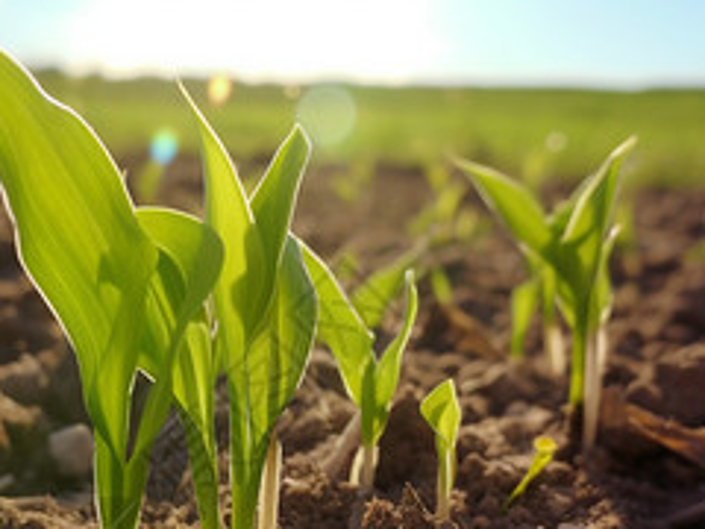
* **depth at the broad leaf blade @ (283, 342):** 29.6 cm
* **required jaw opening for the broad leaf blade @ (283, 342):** 1.2 cm
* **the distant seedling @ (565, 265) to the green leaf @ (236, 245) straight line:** 16.0 cm
